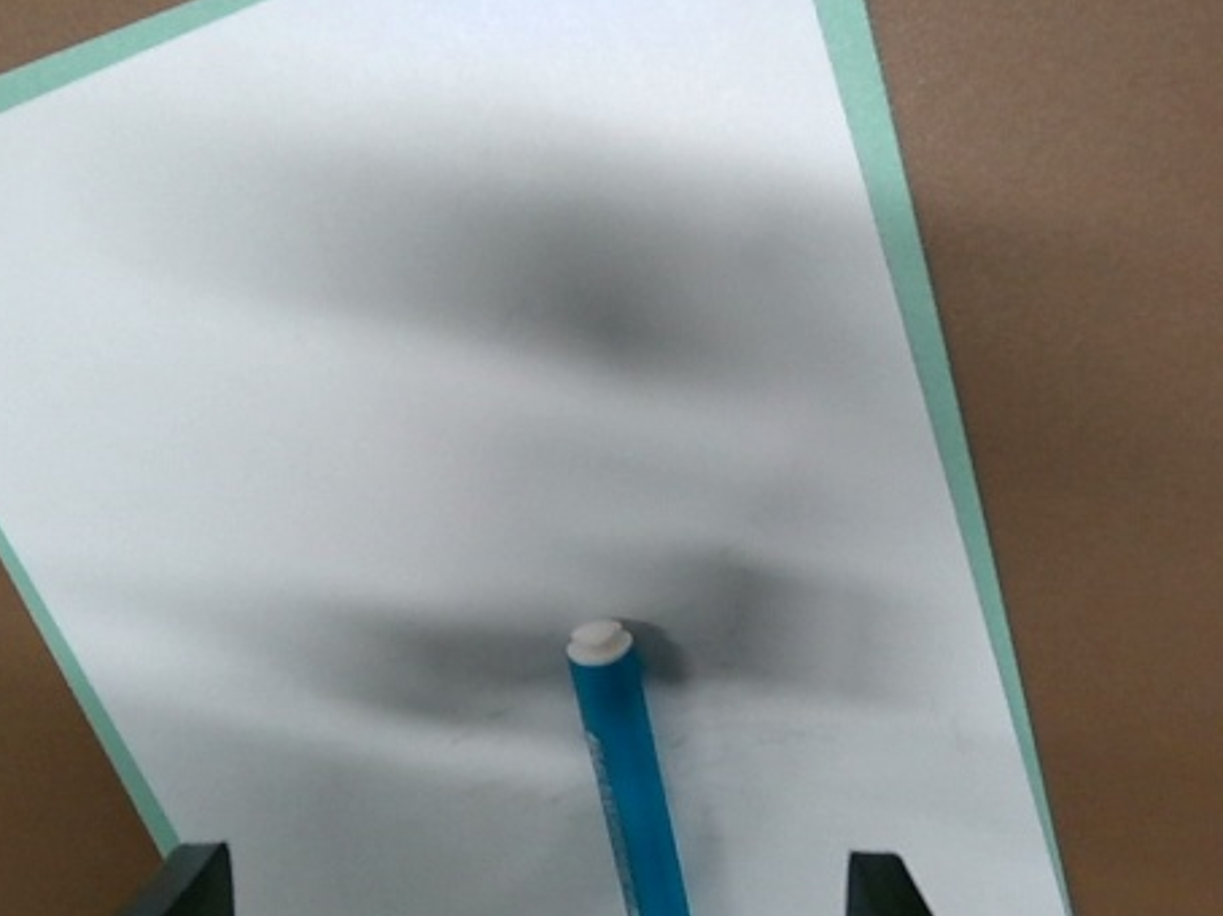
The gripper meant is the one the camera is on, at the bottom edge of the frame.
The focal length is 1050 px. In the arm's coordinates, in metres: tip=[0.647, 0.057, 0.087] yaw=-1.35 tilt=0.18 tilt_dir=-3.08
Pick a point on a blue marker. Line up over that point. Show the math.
Blue marker: at (602, 653)
Spot straight below the gripper: (575, 664)
Gap right in the picture ≈ 0.006 m
Gap up in the picture ≈ 0.003 m
Picture right, in the arm's axes = (cos(yaw), sin(yaw)) = (cos(-1.35), sin(-1.35)) = (0.219, -0.976)
Picture up, in the arm's axes = (-sin(yaw), cos(yaw)) = (0.976, 0.219)
Move = gap right × picture right + gap up × picture up = 0.006 × (0.219, -0.976) + 0.003 × (0.976, 0.219) = (0.004, -0.005) m
Goal = tip + move = (0.647, 0.057) + (0.004, -0.005) = (0.651, 0.052) m
Distance to move = √(0.004² + (-0.005)²) = 0.006 m
Lined up already (within 0.02 m)? 0.006 < 0.02, so yes
